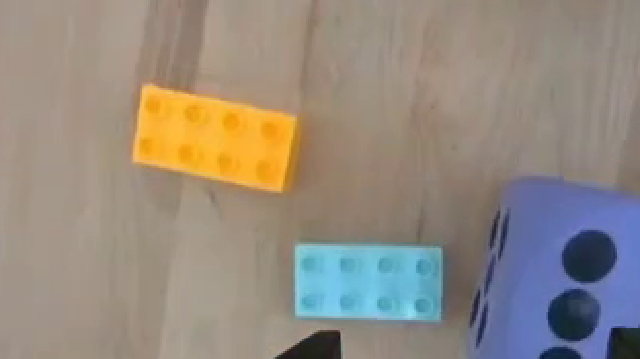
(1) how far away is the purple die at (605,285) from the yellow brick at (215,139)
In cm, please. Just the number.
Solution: 16.0
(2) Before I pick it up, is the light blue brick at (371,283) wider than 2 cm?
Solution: Yes
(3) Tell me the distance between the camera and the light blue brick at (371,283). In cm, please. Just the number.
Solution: 26.8
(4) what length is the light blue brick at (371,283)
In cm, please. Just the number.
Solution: 6.3
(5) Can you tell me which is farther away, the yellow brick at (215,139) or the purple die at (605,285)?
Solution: yellow brick
